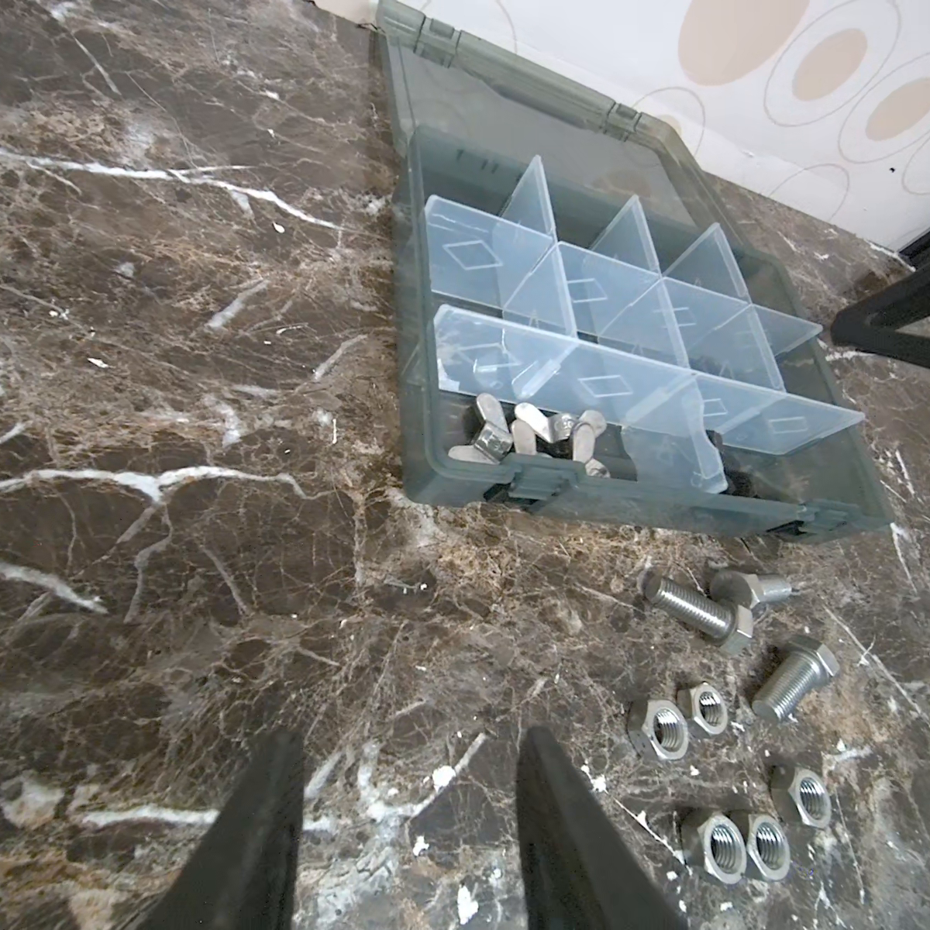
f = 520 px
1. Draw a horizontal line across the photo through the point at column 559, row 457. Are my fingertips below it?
Yes.
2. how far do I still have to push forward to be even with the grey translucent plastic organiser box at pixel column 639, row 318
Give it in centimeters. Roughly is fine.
25 cm.
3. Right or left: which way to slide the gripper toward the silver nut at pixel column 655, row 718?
Right.
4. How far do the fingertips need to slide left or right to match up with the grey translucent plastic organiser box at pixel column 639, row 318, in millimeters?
138 mm to the right.
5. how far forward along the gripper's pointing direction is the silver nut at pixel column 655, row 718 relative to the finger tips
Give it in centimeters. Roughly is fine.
11 cm.
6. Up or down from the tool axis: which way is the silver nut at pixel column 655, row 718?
Down.
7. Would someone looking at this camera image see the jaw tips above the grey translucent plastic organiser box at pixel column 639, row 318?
No.
